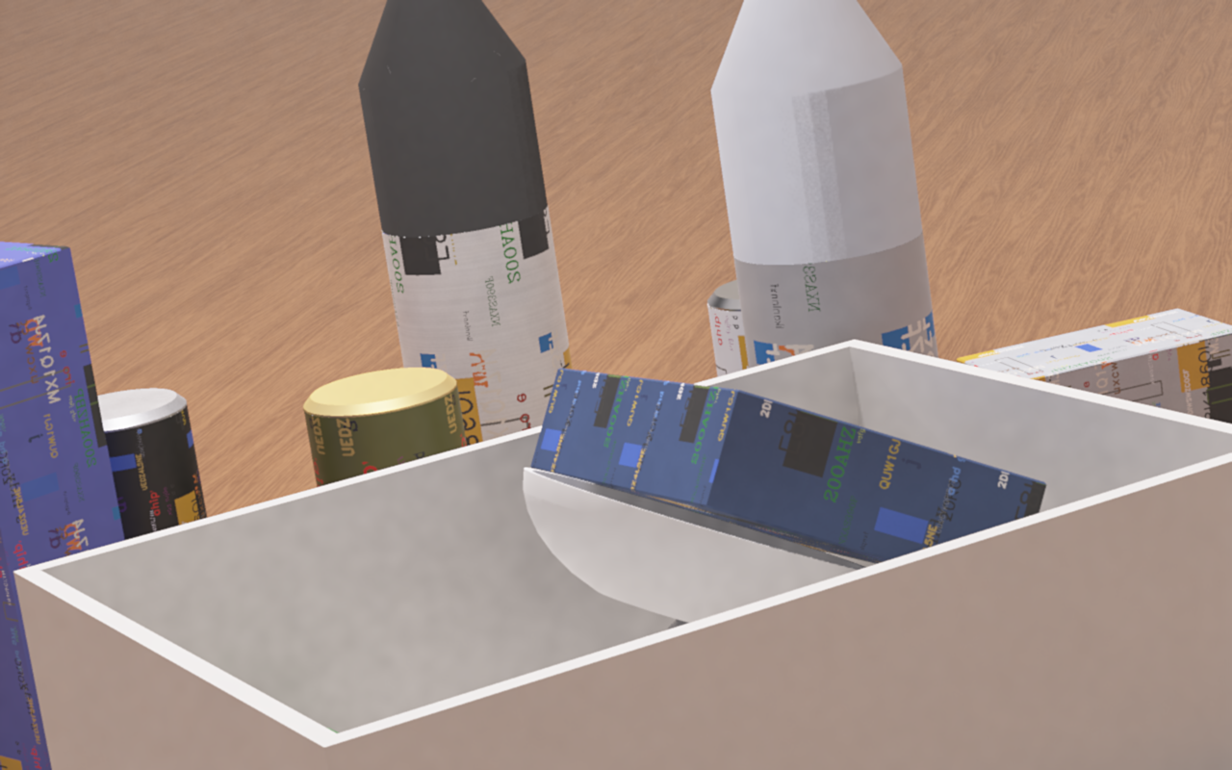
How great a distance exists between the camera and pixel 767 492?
1168mm

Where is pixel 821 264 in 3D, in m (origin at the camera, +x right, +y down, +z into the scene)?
(0.093, -0.054, 1.472)

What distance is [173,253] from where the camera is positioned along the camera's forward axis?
263.0cm

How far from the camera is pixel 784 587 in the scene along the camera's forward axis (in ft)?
3.847

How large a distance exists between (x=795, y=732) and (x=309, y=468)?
801mm

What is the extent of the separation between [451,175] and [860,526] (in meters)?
0.537

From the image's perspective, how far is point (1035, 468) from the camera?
4.437 feet

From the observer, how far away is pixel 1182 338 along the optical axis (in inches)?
63.23

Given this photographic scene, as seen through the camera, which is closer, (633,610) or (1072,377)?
(633,610)

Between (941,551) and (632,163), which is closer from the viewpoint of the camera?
(941,551)

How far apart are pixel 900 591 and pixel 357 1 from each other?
10.548 ft

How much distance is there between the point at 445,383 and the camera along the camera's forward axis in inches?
61.05

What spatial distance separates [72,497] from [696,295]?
0.855 m

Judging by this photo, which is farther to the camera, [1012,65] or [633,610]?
[1012,65]

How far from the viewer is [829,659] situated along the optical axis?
112.0 cm

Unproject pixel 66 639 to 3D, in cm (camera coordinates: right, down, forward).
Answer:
(-21.0, 9.7, 124.8)

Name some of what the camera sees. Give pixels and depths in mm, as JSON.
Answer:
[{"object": "box", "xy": [773, 466], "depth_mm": 1169}]

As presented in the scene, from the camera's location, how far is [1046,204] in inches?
91.15
